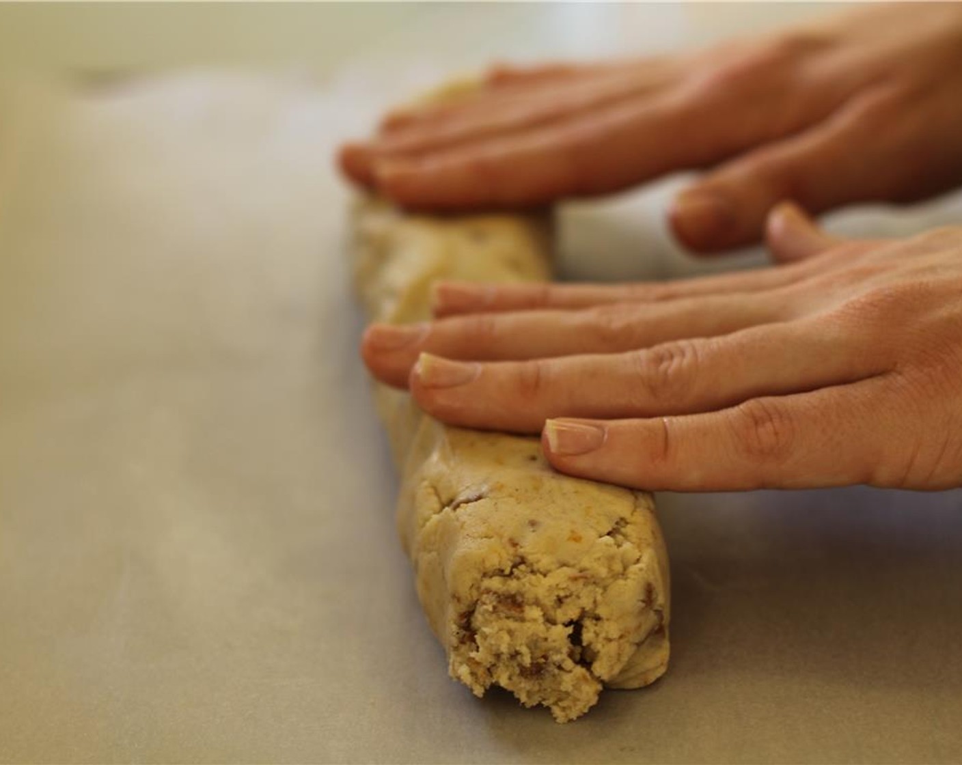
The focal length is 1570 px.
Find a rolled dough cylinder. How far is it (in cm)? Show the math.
Position in the image: (507, 507)
Endpoints: (380, 203), (587, 707)
Span in the image = sqrt((587 - 380)^2 + (707 - 203)^2) = 545 px
True span ≈ 9.3 cm
Depth = focal length * true span / span in the image = 1570 * 9.3 / 545 = 26.8 cm
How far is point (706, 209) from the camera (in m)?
0.369
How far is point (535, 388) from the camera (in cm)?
28.5
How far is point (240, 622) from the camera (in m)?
0.296
